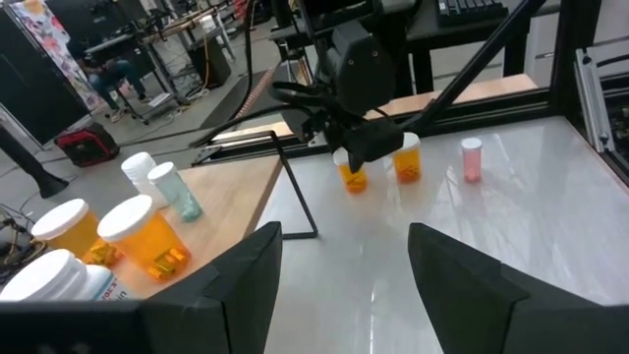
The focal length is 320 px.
If I add a logo on one half, which half keeps it off the pink bottle @ (470, 144), left or right?

left

To stack the pink bottle @ (470, 144) on top of the white bottle @ (139, 165), which way across the picture must the pink bottle @ (470, 144) be moved, right or left?

left

